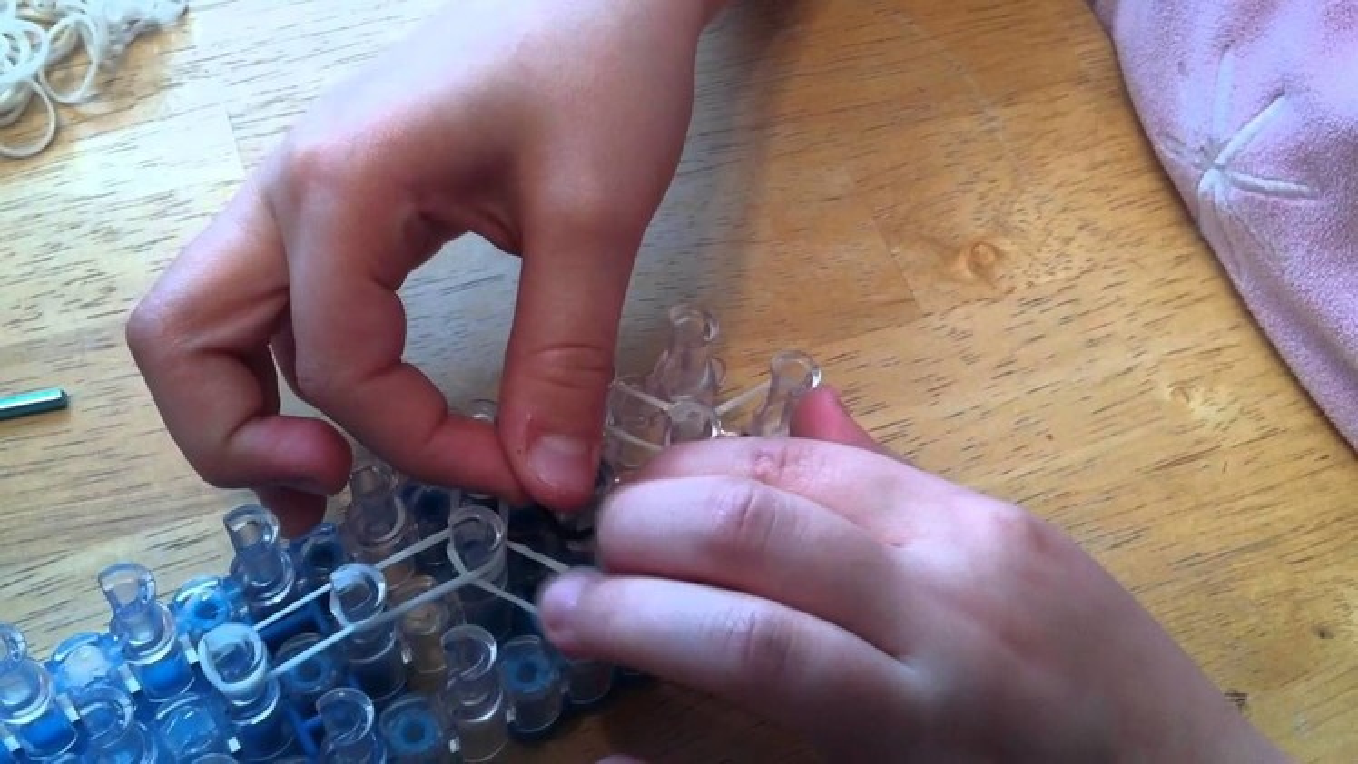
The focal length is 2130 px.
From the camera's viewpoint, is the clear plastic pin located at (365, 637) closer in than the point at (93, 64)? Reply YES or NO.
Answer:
YES
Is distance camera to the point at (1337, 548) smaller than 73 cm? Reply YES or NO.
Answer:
YES
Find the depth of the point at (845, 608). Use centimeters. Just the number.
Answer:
29.8
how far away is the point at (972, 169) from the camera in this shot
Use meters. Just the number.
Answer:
0.368
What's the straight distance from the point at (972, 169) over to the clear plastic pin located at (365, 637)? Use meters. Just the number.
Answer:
0.136
